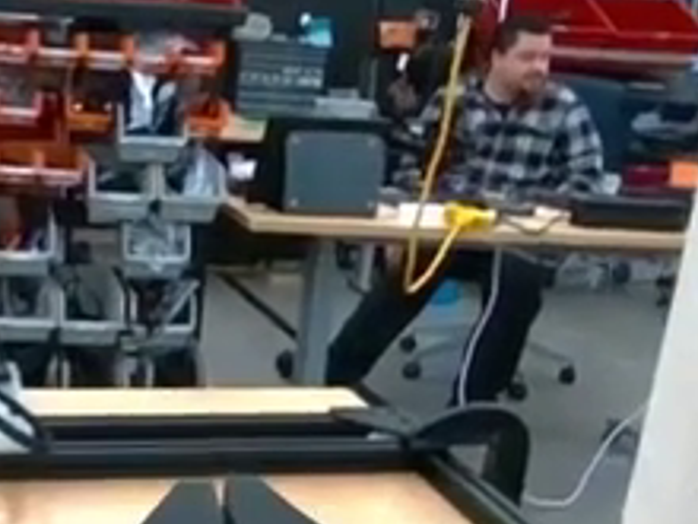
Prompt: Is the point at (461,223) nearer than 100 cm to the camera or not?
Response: no

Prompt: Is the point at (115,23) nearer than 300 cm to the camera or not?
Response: yes

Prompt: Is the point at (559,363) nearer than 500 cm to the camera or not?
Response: yes

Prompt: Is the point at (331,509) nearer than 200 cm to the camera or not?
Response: yes

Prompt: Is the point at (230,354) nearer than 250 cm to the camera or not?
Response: no

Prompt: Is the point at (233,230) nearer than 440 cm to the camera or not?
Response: yes

